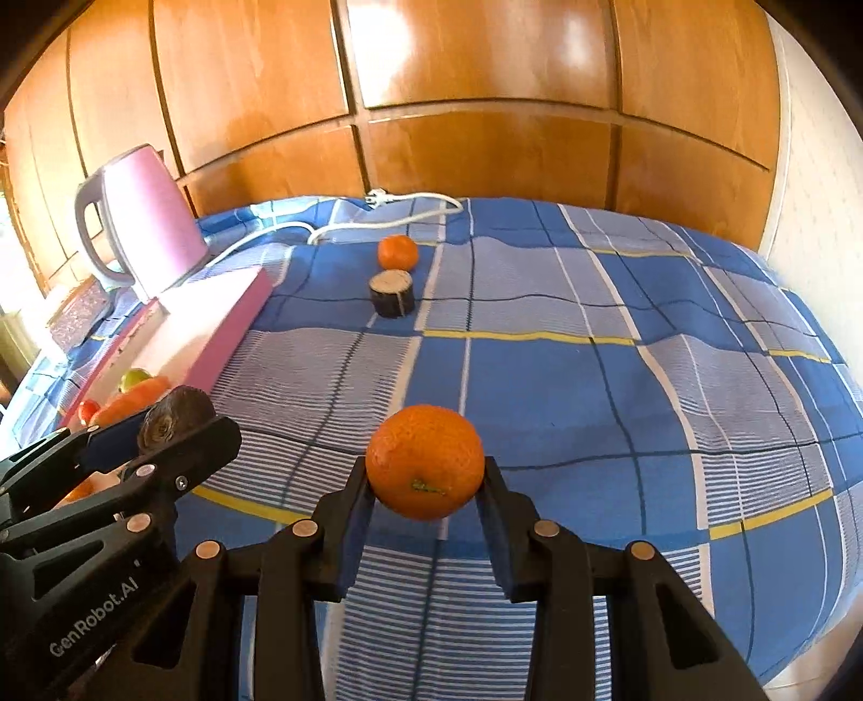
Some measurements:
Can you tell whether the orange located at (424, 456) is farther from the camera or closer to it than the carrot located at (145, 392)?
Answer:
closer
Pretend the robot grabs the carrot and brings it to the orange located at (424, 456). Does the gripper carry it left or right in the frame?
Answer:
right
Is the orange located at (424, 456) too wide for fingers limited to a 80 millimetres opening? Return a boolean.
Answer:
false
